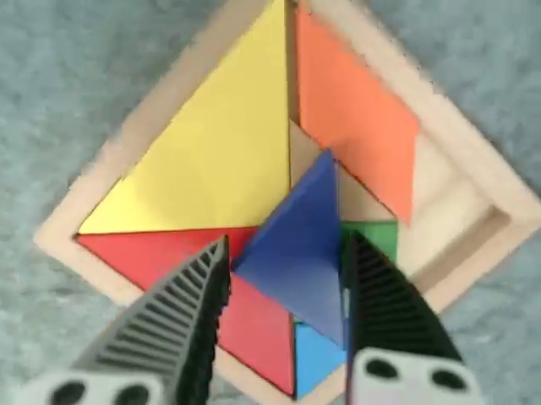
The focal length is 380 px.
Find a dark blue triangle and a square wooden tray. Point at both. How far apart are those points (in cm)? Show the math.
Dark blue triangle: at (295, 261), depth ≈ 11.5 cm
Square wooden tray: at (500, 220), depth ≈ 12.0 cm
Gap across the image ≈ 6.5 cm
Depth gap = 12.0 − 11.5 = 0.5 cm
Straight-line distance = √(gap across the image² + depth gap²) = √(6.5² + 0.5²) = 6.5 cm
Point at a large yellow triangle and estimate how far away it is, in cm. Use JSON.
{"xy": [212, 159], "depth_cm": 11.2}
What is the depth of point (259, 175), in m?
0.113
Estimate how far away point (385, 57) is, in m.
0.104
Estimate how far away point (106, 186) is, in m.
0.114
